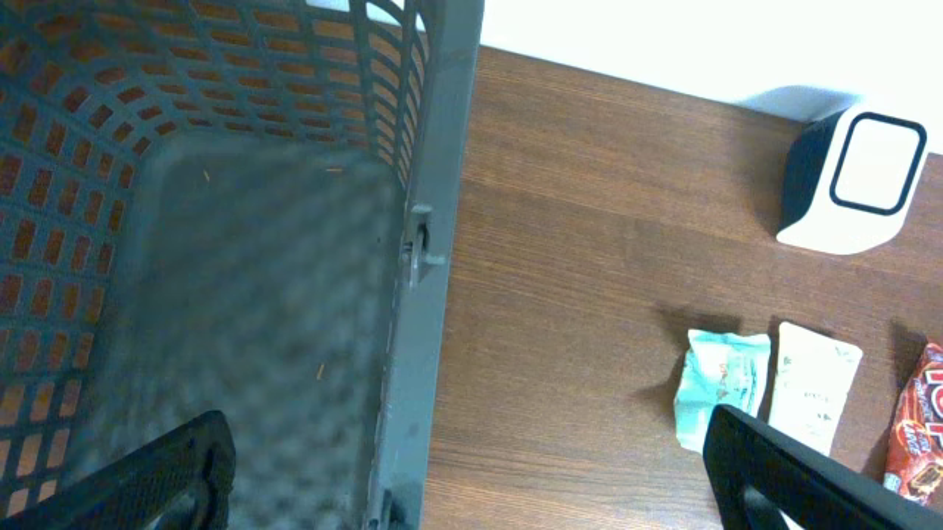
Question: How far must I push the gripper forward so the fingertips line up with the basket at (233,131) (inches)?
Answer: Roughly 14.5 in

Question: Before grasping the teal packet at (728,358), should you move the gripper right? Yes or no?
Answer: Yes

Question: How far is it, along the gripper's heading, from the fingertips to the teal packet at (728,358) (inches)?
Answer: Roughly 11.2 in

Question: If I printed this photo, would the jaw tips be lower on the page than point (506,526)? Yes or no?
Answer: No

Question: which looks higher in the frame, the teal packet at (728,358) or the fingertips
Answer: The teal packet at (728,358)

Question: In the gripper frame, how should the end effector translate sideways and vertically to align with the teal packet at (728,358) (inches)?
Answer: 9.2 in to the right, 7.7 in down

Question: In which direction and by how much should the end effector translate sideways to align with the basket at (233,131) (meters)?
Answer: 0.218 m to the left

